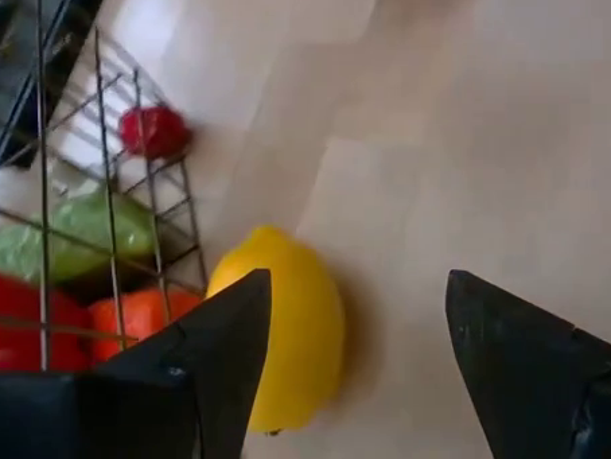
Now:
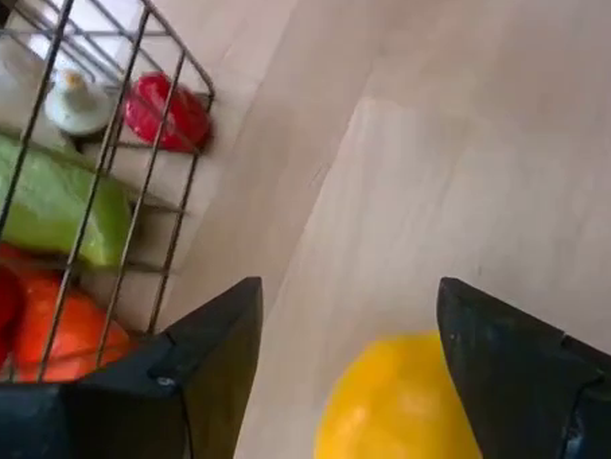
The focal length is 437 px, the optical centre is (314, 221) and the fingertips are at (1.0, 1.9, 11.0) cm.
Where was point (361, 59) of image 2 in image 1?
[329, 107]
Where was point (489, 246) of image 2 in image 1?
[452, 256]
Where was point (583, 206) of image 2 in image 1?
[539, 224]
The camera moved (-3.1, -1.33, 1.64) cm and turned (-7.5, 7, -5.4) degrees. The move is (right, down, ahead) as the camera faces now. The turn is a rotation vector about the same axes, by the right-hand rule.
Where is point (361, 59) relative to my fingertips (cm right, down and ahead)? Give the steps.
Match in image 1: (329, 107)
Lens distortion: small
With the camera's turn undone = (329, 107) rotated by (7.5, -7, 5.4) degrees = (289, 43)
Disparity in x = 289 - 361 = -72 px
Pixels from centre = 289 - 314 = -25 px
Depth = (focal length * move right - pixels from centre * move ahead) / disparity = (437 * (-3.1) - (-25) * 1.64) / (-72) = (-1354.7 - (-41)) / (-72) = -1313.7 / (-72) = 18.2 cm
Right of the camera = (x - centre x) * depth / focal length = (361 - 314) * 18.2 / 437 = 2.0 cm
Down from the camera = (y - centre y) * depth / focal length = (59 - 221) * 18.2 / 437 = -6.7 cm
From the fingertips = (right, down, depth) - fingertips = (2.0, -6.7, 18.2) - (1.0, 1.9, 11.0) = (1.0, -8.6, 7.2) cm
Would the fingertips close on that exact spot? no
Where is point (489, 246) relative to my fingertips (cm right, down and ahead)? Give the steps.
Match in image 1: (452, 256)
Lens distortion: small
With the camera's turn undone = (452, 256) rotated by (7.5, -7, 5.4) degrees = (394, 208)
Disparity in x = 394 - 489 = -95 px
Pixels from centre = 394 - 314 = 80 px
Depth = (focal length * move right - pixels from centre * move ahead) / disparity = (437 * (-3.1) - 80 * 1.64) / (-95) = (-1354.7 - 131.2) / (-95) = -1485.9 / (-95) = 15.6 cm
Right of the camera = (x - centre x) * depth / focal length = (489 - 314) * 15.6 / 437 = 6.2 cm
Down from the camera = (y - centre y) * depth / focal length = (246 - 221) * 15.6 / 437 = 0.9 cm
From the fingertips = (right, down, depth) - fingertips = (6.2, 0.9, 15.6) - (1.0, 1.9, 11.0) = (5.2, -1.0, 4.6) cm
Would the fingertips close on that exact spot? no
